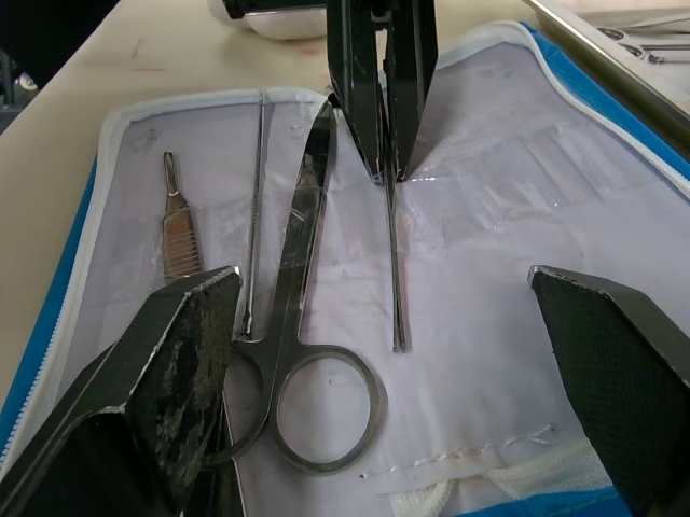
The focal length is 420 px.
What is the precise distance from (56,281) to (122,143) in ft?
0.199

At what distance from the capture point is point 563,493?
74mm

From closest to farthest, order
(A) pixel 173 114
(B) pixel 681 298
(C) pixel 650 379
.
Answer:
(C) pixel 650 379 < (B) pixel 681 298 < (A) pixel 173 114

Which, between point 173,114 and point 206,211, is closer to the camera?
point 206,211

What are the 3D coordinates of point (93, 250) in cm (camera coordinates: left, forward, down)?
(6.7, 11.4, -0.1)

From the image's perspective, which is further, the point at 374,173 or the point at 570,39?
the point at 570,39

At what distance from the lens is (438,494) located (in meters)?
0.078

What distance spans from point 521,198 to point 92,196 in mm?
127

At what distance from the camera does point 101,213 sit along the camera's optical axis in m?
0.124

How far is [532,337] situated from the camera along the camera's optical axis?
0.094 m

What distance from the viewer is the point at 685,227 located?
10.6cm

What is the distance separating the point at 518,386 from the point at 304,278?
0.186 ft

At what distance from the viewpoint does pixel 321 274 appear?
0.113m

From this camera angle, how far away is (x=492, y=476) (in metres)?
0.078

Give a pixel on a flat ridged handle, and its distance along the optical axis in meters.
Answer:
(178, 231), 0.122 meters

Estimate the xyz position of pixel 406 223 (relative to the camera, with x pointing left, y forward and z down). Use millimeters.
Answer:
(-18, 121, -9)

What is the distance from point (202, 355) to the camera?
7.5 centimetres

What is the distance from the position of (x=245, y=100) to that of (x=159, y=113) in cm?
3.2

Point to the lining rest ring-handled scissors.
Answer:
[287, 312]

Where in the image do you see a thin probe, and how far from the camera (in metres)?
(254, 215), 0.126 metres
